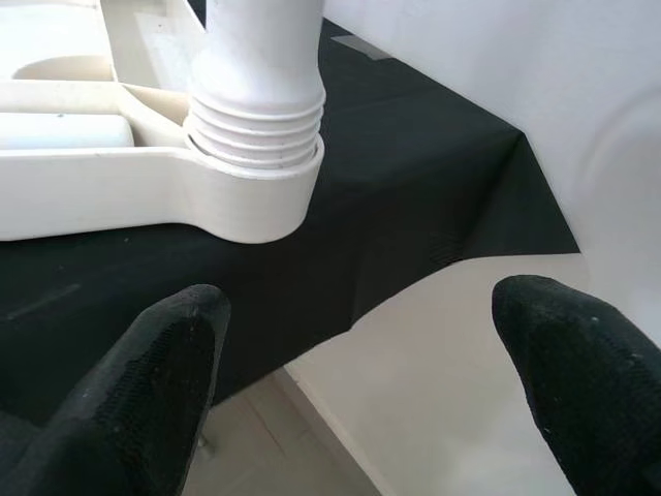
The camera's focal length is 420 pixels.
[INFO] camera depth of the point at <90, 227>: 196mm.
[INFO] estimated 3D distance, the point at <220, 191> to the point at <181, 316>: 119mm.
[INFO] estimated depth of the point at <181, 316>: 78mm.
[INFO] sensor-to-point at <220, 191> distance: 189mm.
[INFO] foreground pick, the point at <406, 68> vs the point at <159, 397>: The point at <159, 397>.
[INFO] depth of the point at <291, 47>: 161mm.
